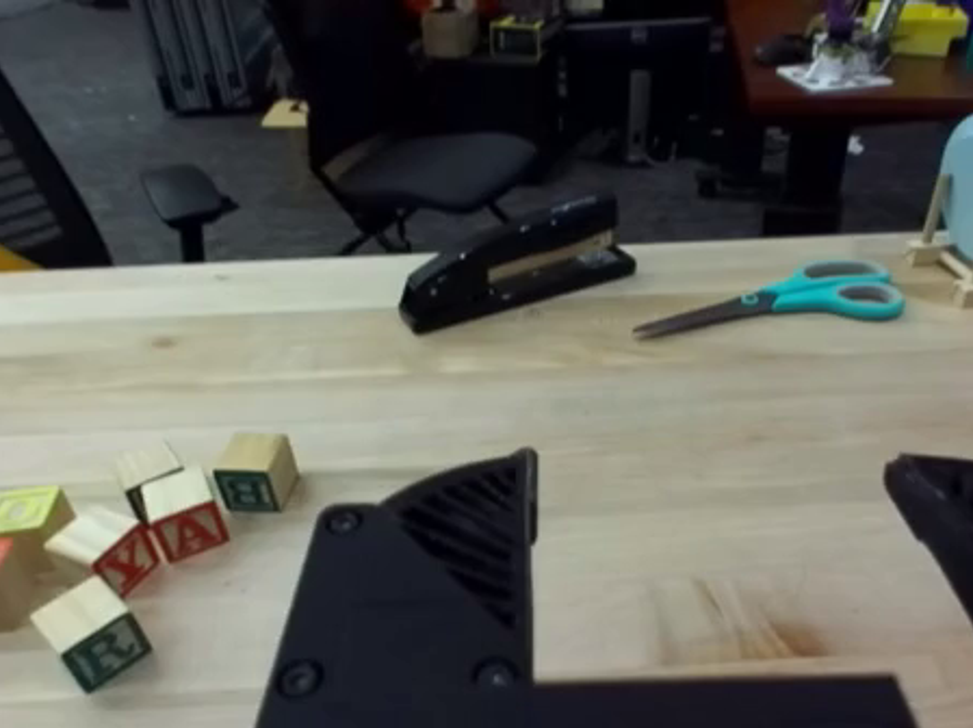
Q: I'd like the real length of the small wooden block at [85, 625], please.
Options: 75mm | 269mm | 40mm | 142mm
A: 40mm
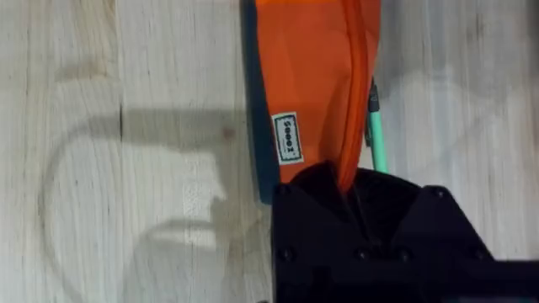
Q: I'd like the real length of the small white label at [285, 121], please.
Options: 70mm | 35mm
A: 35mm
